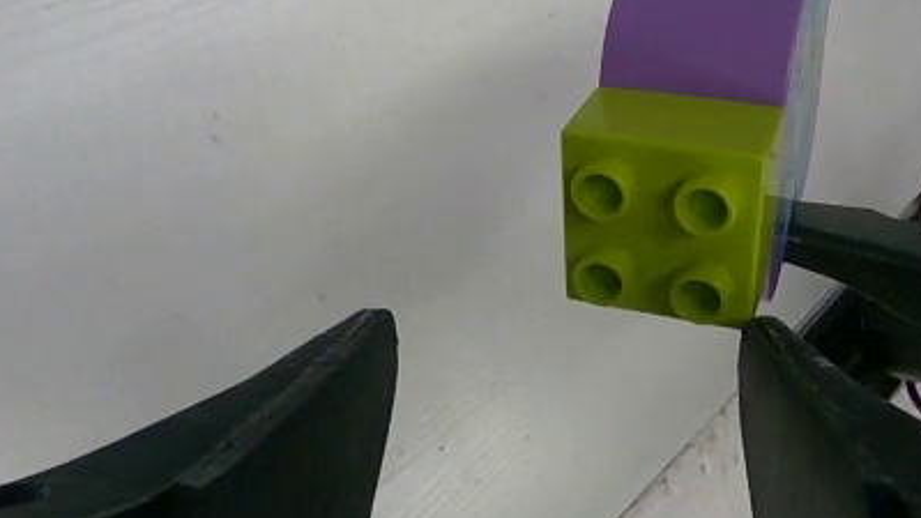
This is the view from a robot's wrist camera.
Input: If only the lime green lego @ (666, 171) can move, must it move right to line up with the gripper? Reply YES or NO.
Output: NO
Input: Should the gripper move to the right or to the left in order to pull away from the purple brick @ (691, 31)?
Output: Left
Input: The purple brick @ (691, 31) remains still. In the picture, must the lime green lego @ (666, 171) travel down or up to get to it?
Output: Up
